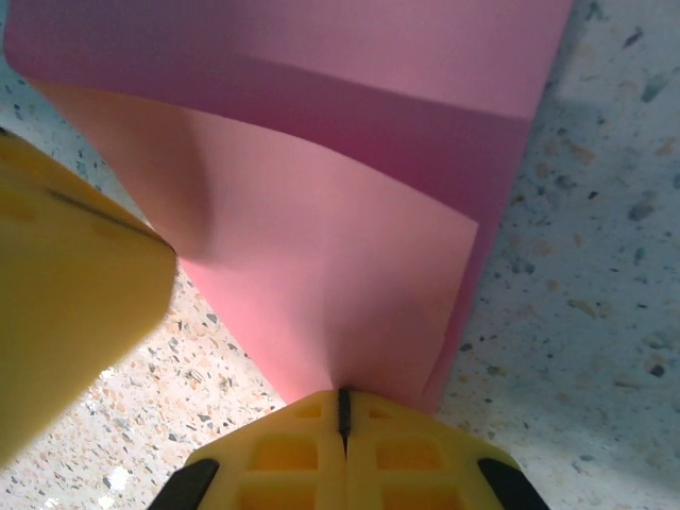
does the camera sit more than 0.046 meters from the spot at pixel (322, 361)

Yes

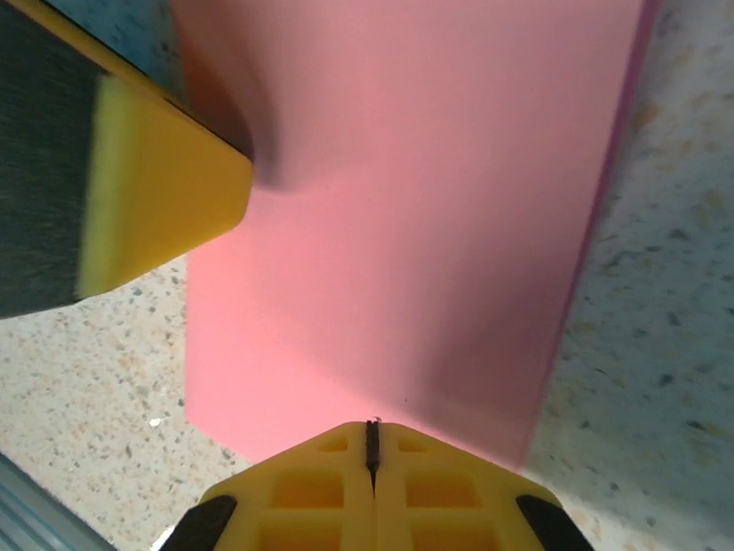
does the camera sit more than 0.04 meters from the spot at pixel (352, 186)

Yes

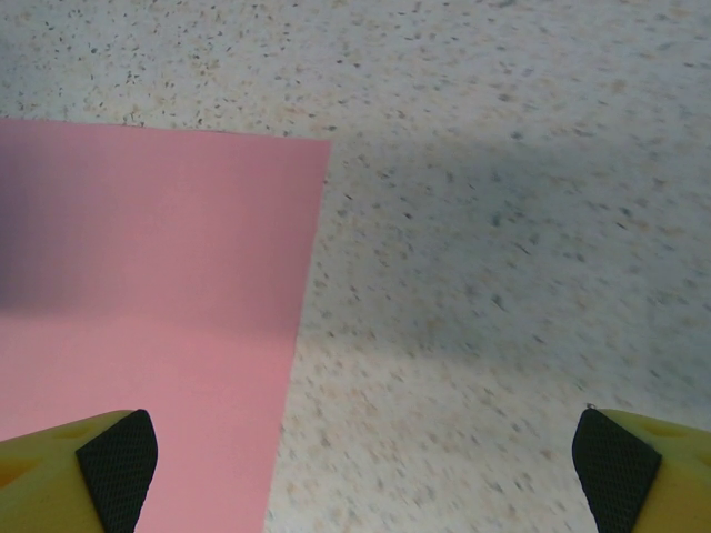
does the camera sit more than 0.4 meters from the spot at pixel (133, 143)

No

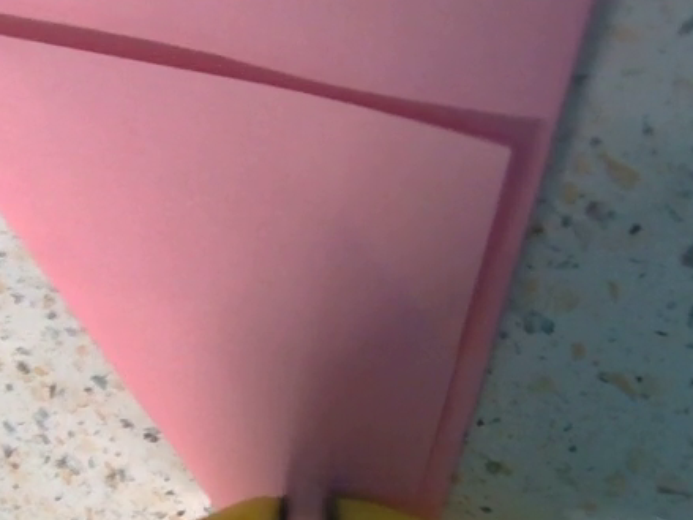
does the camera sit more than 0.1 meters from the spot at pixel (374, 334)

No

